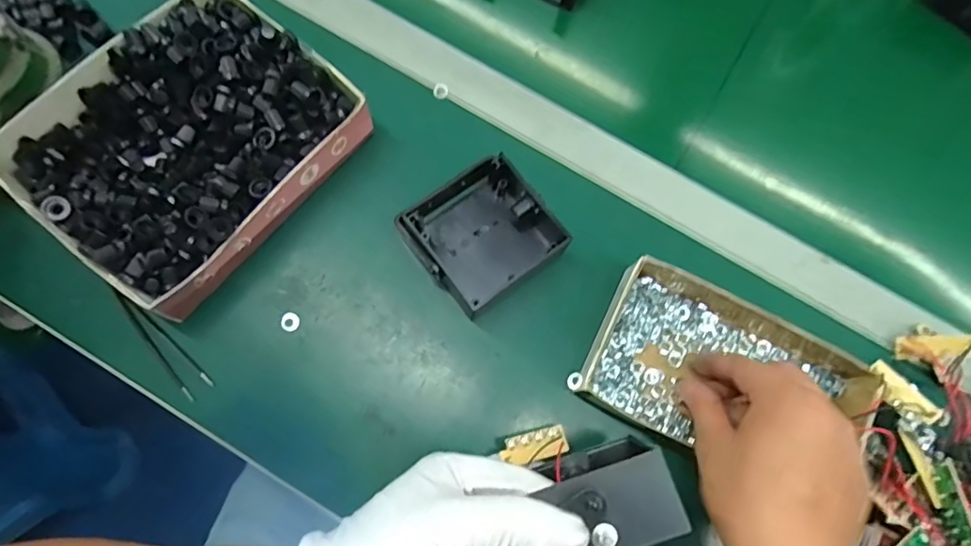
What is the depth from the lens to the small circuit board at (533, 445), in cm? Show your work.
Edges: (498, 456), (565, 436)
Physical size across the view ≈ 4.5 cm
Size in the image = √((565 − 498)² + (456 − 436)²) = 70 px
Focal length ≈ 550 px
Distance from the camera = focal length × physical size / size in the image = 550 × 4.5 / 70 = 35.4 cm
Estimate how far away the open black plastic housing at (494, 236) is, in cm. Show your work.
Edges: (428, 273), (536, 193)
Physical size across the view ≈ 9.5 cm
Size in the image = √((536 − 428)² + (273 − 193)²) = 134 px
Distance from the camera = focal length × physical size / size in the image = 550 × 9.5 / 134 = 39.0 cm
